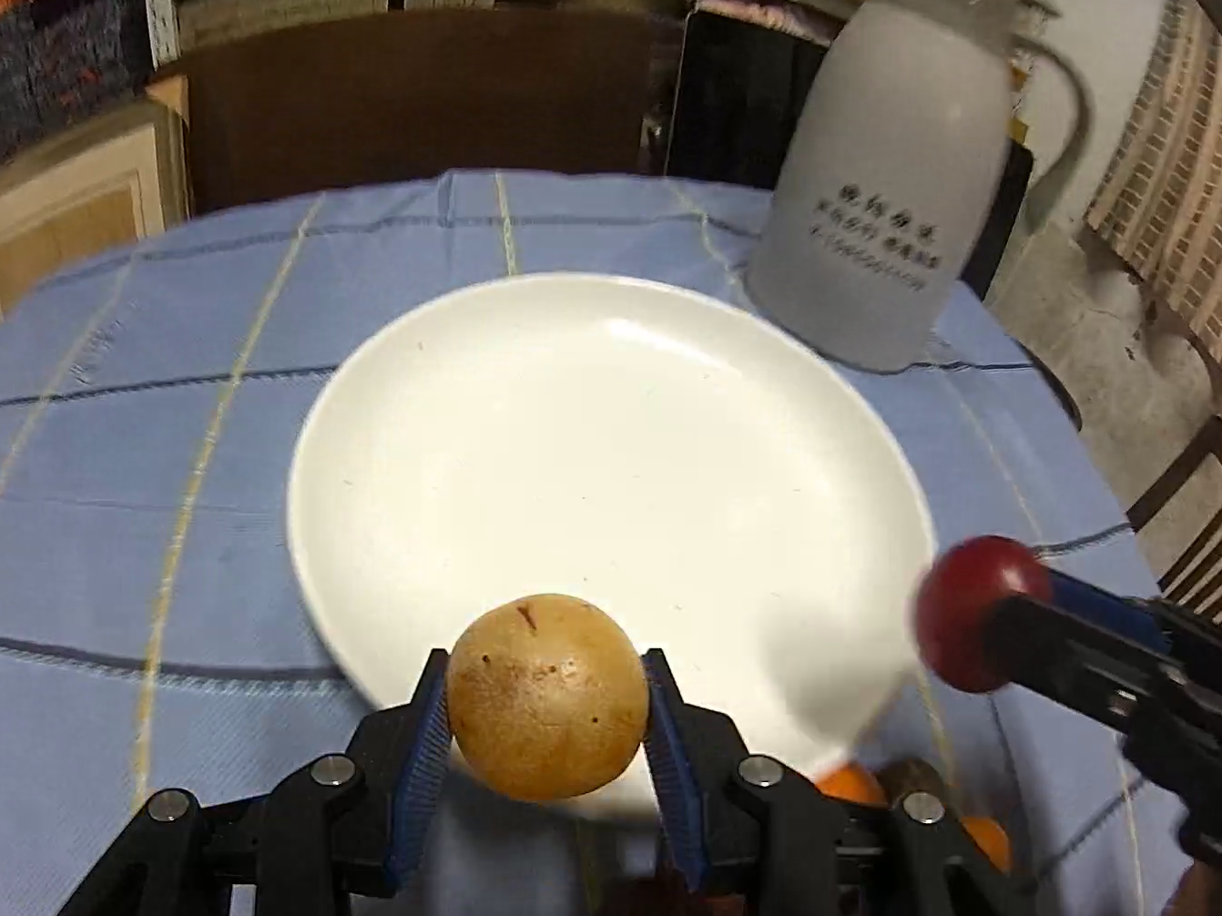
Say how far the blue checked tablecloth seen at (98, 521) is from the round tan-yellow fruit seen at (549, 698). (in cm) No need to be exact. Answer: 24 centimeters
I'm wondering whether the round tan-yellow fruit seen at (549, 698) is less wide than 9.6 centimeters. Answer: yes
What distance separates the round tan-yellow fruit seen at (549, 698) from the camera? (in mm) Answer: 95 millimeters
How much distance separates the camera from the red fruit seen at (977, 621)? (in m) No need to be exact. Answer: 0.10 meters
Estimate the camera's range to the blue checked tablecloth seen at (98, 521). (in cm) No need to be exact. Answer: 21 centimeters
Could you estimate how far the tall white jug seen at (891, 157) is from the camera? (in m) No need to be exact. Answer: 0.21 meters
